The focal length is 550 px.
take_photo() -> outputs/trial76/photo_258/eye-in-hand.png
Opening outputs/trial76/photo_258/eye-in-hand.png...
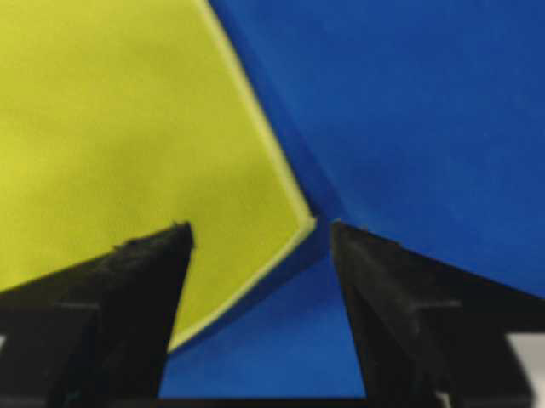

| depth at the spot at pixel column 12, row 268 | 26 centimetres. |
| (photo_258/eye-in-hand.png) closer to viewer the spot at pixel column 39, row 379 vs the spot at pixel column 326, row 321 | The spot at pixel column 39, row 379. |
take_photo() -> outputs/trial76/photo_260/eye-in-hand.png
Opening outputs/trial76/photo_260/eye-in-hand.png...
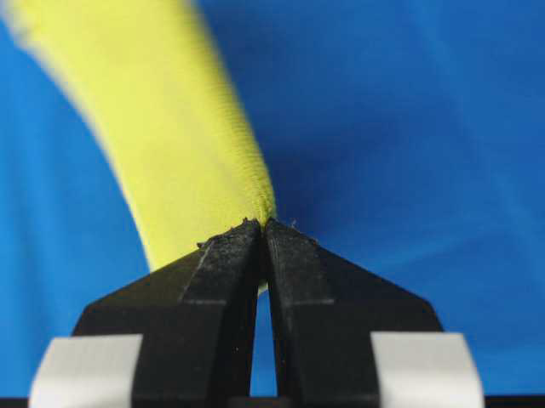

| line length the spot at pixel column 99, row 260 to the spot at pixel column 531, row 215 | 26 centimetres. |
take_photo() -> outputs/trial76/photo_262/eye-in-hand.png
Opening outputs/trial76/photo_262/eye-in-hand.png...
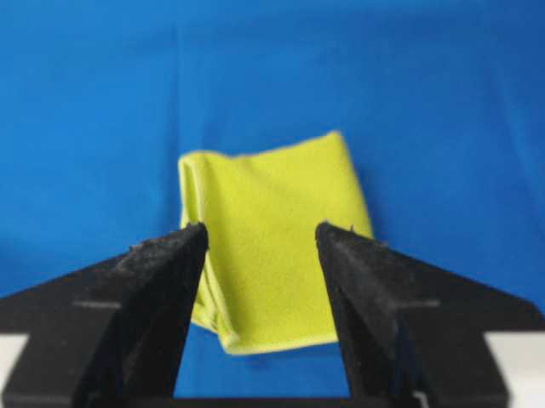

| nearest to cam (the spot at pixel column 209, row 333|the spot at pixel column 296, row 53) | The spot at pixel column 209, row 333. |
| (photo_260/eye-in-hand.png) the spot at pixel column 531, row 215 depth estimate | 32 centimetres. |
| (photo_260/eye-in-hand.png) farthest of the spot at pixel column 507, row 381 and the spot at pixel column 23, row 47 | The spot at pixel column 23, row 47. |
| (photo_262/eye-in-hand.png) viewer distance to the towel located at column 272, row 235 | 39 centimetres. |
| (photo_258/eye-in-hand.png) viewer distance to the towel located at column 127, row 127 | 28 centimetres. |
